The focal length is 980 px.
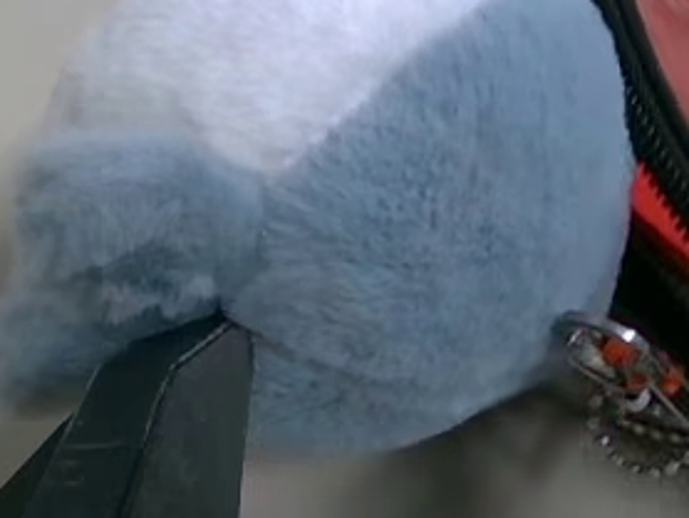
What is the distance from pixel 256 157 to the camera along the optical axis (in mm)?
96

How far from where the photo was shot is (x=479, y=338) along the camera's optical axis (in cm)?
11.2

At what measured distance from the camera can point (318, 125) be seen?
0.098 m

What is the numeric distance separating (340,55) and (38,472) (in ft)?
0.174

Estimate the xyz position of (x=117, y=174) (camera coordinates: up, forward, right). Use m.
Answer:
(0.008, 0.090, -0.020)

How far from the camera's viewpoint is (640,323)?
139mm

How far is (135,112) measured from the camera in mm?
100

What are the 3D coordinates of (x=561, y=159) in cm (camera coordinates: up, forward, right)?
(1.2, 11.3, 2.5)

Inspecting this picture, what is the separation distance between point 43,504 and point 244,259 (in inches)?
1.32

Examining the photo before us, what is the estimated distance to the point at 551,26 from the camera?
114mm

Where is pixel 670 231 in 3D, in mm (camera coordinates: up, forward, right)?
(4, 129, 44)

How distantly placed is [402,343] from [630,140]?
50mm

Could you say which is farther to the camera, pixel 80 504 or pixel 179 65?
pixel 179 65

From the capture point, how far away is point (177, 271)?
0.092m

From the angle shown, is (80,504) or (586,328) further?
(586,328)

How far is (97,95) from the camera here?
105 mm

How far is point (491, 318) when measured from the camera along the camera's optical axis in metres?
0.112

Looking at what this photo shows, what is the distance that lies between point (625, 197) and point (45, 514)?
0.084 metres

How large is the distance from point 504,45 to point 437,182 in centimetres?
1.9

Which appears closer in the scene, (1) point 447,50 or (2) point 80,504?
(2) point 80,504
